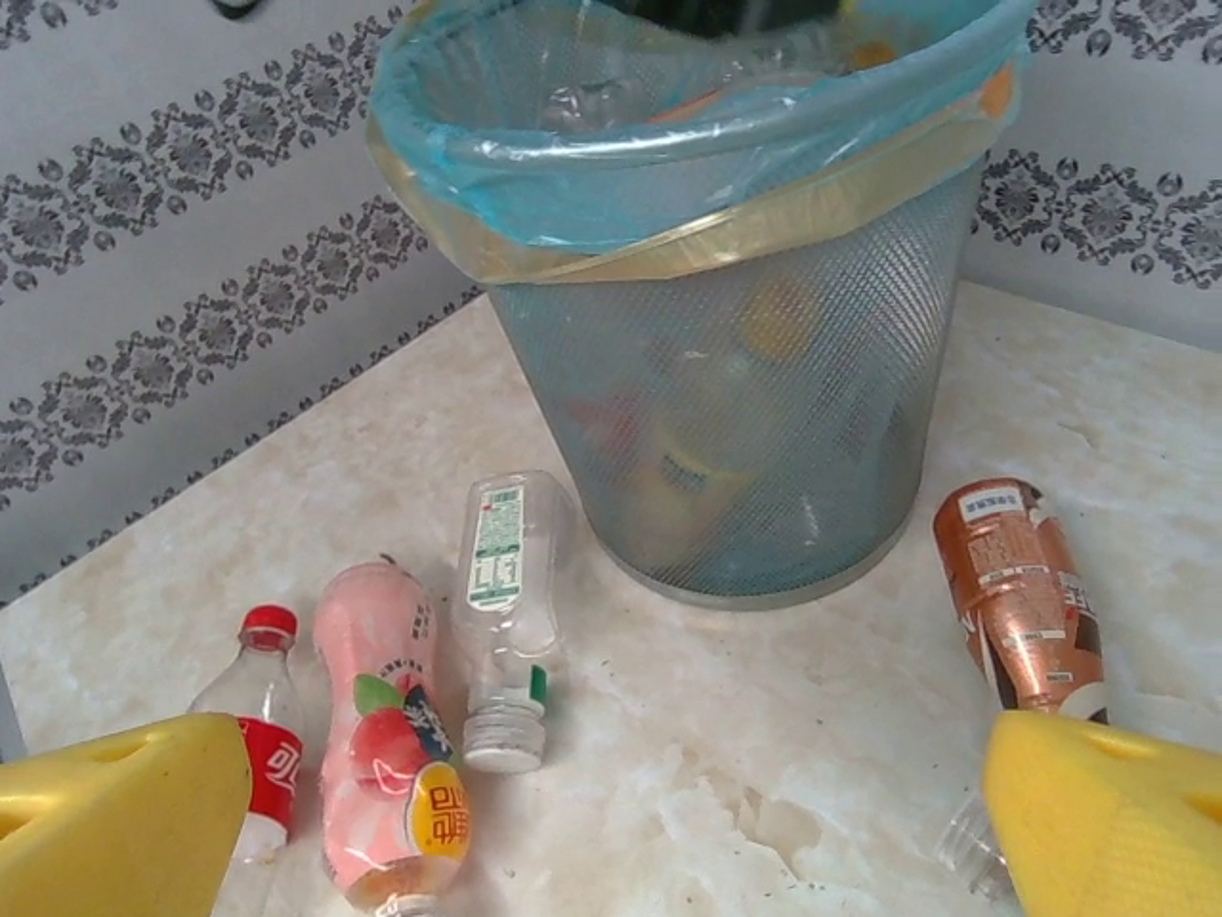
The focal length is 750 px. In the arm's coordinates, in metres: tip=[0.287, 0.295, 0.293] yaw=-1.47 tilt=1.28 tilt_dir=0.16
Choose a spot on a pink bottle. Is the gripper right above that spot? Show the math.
Pink bottle: at (392, 736)
Spot straight below the gripper: below the picture
Error right in the picture: about -0.148 m
Error up in the picture: about 0.124 m
Picture right, in the arm's axes = (cos(yaw), sin(yaw)) = (cos(-1.47), sin(-1.47)) = (0.101, -0.995)
Picture up, in the arm's axes = (-sin(yaw), cos(yaw)) = (0.995, 0.101)
Move = error right * picture right + error up * picture up = -0.148 * (0.101, -0.995) + 0.124 * (0.995, 0.101) = (0.108, 0.160) m
New position = tip + move = (0.287, 0.295) + (0.108, 0.160) = (0.395, 0.455) m
Distance to move = sqrt(0.108^2 + 0.160^2) = 0.193 m
Lined up (within 0.02 m)? 0.193 >= 0.02, so no
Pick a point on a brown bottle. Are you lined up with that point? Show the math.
Brown bottle: at (1012, 602)
Spot straight below the gripper: below the picture
Error right in the picture: about 0.139 m
Error up in the picture: about 0.160 m
Picture right, in the arm's axes = (cos(yaw), sin(yaw)) = (cos(-1.47), sin(-1.47)) = (0.101, -0.995)
Picture up, in the arm's axes = (-sin(yaw), cos(yaw)) = (0.995, 0.101)
Move = error right * picture right + error up * picture up = 0.139 * (0.101, -0.995) + 0.160 * (0.995, 0.101) = (0.173, -0.122) m
New position = tip + move = (0.287, 0.295) + (0.173, -0.122) = (0.460, 0.173) m
Distance to move = sqrt(0.173^2 + (-0.122)^2) = 0.212 m
Lined up (within 0.02 m)? 0.212 >= 0.02, so no
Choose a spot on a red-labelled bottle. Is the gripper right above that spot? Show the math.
Red-labelled bottle: at (272, 763)
Spot straight below the gripper: below the picture
Error right in the picture: about -0.222 m
Error up in the picture: about 0.128 m
Picture right, in the arm's axes = (cos(yaw), sin(yaw)) = (cos(-1.47), sin(-1.47)) = (0.101, -0.995)
Picture up, in the arm's axes = (-sin(yaw), cos(yaw)) = (0.995, 0.101)
Move = error right * picture right + error up * picture up = -0.222 * (0.101, -0.995) + 0.128 * (0.995, 0.101) = (0.105, 0.234) m
New position = tip + move = (0.287, 0.295) + (0.105, 0.234) = (0.392, 0.529) m
Distance to move = sqrt(0.105^2 + 0.234^2) = 0.256 m
Lined up (within 0.02 m)? 0.256 >= 0.02, so no
